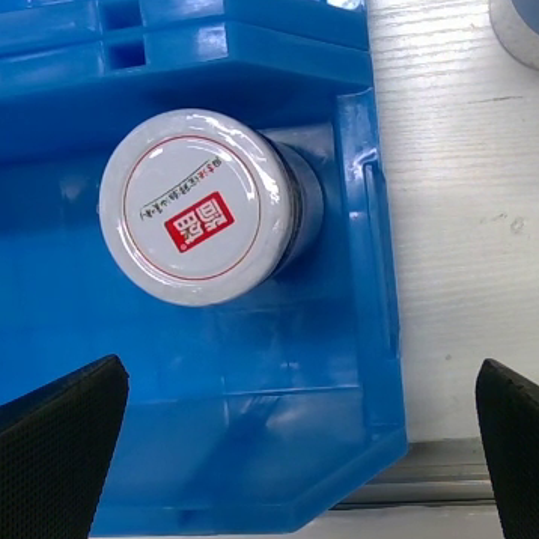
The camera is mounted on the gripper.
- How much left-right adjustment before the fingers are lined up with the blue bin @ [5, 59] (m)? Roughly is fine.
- Probably 0.09 meters left.
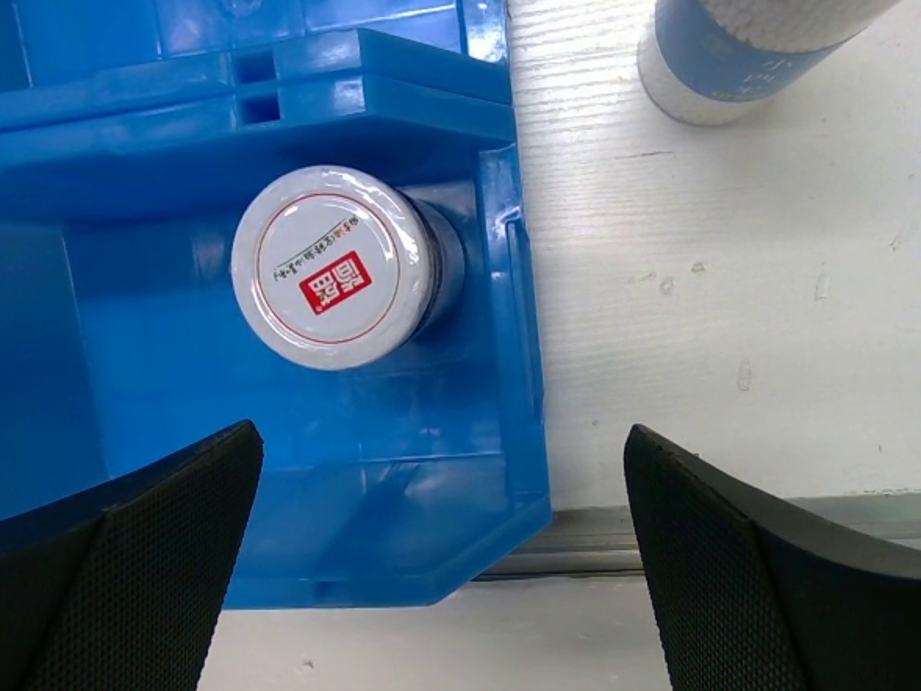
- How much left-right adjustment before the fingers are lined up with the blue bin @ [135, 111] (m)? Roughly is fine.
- Probably 0.09 meters left.
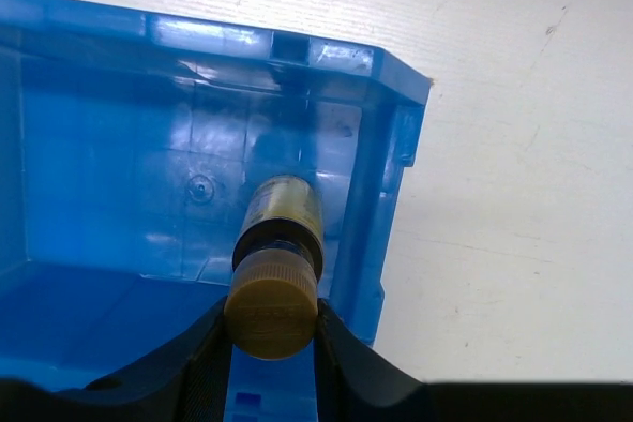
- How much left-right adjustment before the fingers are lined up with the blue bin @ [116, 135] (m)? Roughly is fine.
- Probably 0.10 meters left.
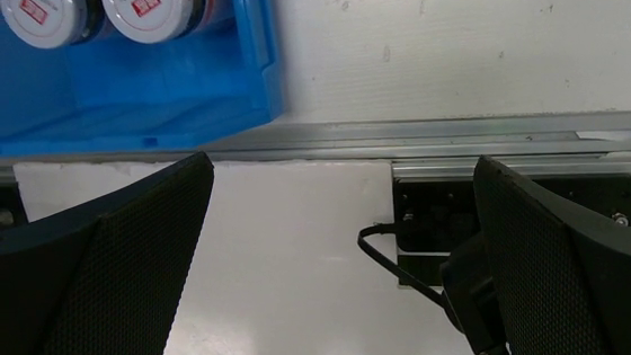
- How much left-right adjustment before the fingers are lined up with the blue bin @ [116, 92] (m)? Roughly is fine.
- Probably 0.23 meters left.
